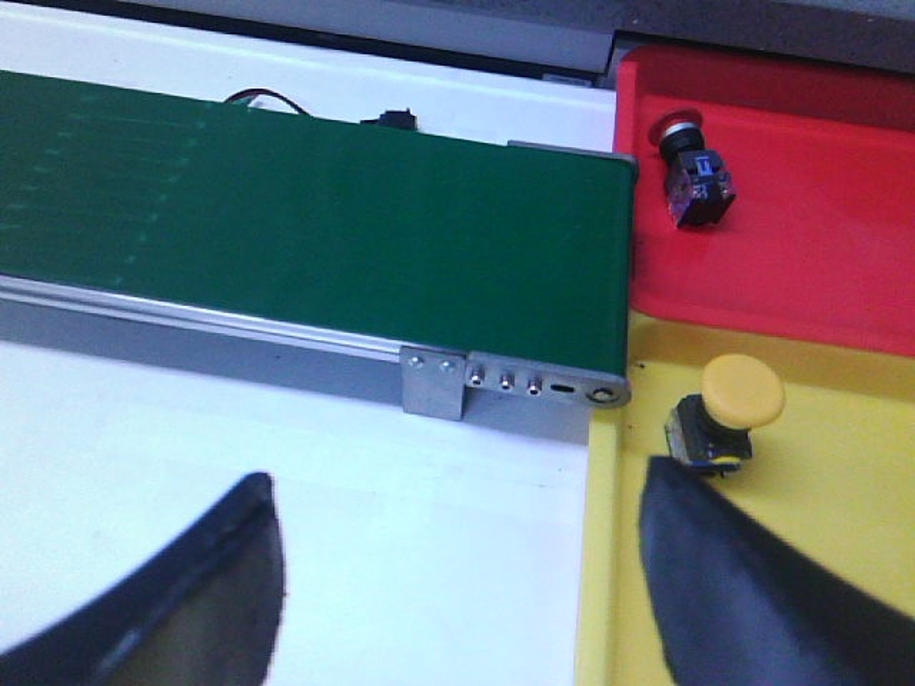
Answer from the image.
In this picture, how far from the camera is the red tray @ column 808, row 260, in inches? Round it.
Around 18 in.

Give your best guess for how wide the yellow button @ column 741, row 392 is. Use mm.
Around 35 mm.

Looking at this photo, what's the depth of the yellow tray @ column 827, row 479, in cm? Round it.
Around 38 cm.

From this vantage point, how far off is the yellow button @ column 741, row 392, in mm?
Around 324 mm.

